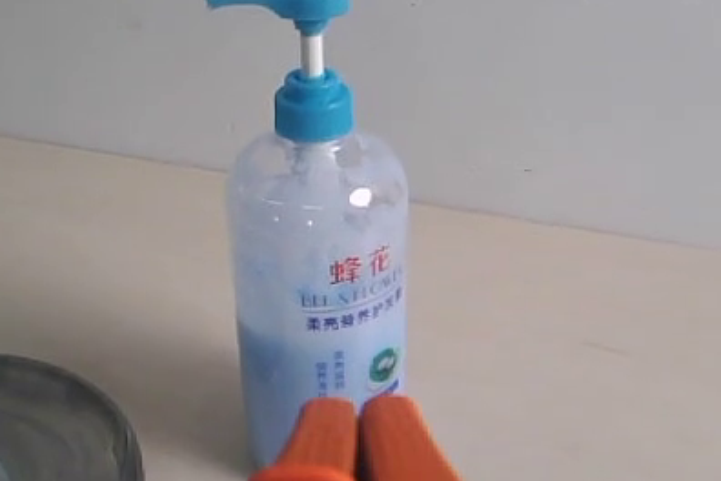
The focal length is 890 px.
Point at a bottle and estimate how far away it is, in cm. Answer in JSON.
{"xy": [319, 201], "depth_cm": 39.3}
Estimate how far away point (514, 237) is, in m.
0.68
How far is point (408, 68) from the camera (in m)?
0.67
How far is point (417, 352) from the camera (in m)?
0.57
